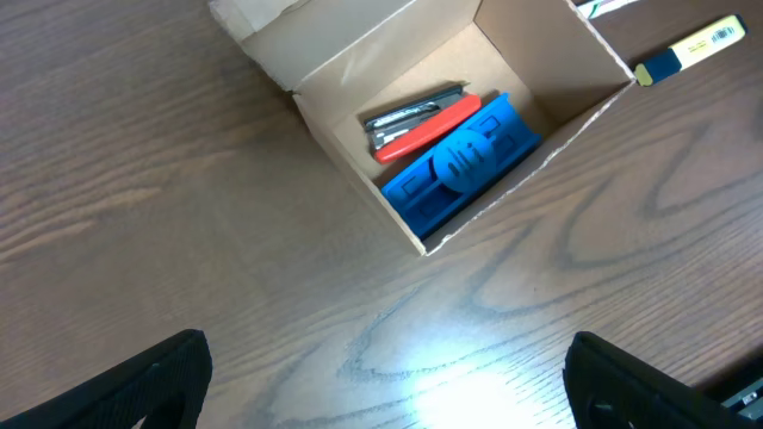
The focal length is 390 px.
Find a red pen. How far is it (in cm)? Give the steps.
Pixel: (457, 113)
Opposite edges: (380, 161), (481, 99)
Size in the image = sqrt((481 - 380)^2 + (161 - 99)^2) = 119 px
True size: about 10.4 cm
Depth = focal length * true size / size in the image = 390 * 10.4 / 119 = 34.1 cm
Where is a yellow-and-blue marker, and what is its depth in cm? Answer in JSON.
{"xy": [724, 33], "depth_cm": 35.9}
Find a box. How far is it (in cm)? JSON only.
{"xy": [359, 54], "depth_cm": 26.7}
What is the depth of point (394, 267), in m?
0.341
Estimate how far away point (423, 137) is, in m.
0.329
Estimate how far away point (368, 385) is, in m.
0.330
